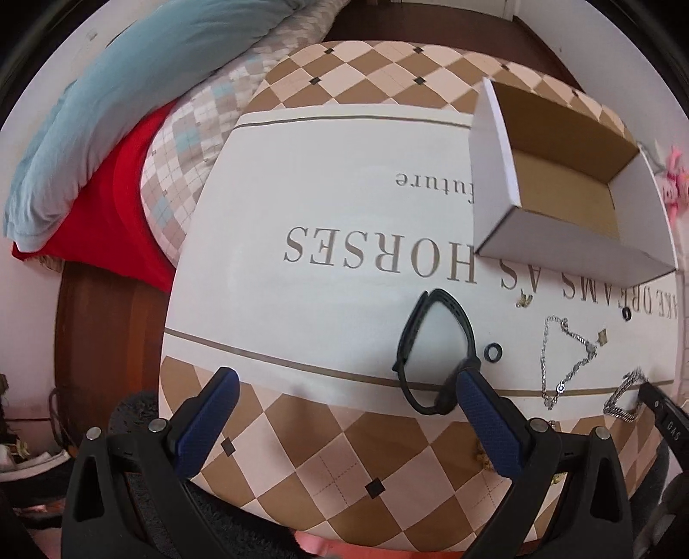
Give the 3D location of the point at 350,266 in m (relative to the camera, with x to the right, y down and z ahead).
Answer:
(0.003, -0.018, 0.185)

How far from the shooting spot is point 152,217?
0.225 meters

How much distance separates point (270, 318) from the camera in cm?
18.7

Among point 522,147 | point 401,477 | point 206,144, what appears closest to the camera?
point 401,477

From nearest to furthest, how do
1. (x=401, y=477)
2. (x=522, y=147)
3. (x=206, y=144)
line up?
(x=401, y=477)
(x=522, y=147)
(x=206, y=144)

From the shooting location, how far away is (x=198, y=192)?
0.232 meters

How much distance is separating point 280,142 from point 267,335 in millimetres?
181

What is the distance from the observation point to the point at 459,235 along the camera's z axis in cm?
17.7

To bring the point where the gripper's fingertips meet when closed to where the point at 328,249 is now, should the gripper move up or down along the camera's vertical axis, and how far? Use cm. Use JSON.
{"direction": "up", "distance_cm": 6.6}

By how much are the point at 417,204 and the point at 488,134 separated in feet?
0.253

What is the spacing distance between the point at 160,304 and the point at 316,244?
81.6cm

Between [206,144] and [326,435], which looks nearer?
[326,435]

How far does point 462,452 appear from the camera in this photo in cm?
14.7

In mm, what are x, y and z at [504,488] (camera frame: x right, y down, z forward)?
(121, 150, 133)

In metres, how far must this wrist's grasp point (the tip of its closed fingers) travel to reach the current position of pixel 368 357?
0.044

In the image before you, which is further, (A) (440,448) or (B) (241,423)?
(B) (241,423)

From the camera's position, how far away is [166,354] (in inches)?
7.77

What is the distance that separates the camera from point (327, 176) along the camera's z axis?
20.3 centimetres

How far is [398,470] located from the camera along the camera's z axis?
0.497ft

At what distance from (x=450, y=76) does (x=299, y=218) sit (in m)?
0.247

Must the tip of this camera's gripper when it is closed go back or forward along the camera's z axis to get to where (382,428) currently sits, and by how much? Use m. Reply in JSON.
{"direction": "forward", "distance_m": 0.029}

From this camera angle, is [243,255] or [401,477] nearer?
[401,477]

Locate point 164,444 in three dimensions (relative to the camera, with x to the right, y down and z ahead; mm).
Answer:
(-54, 45, 55)

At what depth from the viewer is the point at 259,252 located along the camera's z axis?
0.654ft

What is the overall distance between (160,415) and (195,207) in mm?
213

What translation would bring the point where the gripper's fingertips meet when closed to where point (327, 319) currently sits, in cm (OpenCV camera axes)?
(-1.2, -1.6, 5.0)

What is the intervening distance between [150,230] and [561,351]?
0.417m
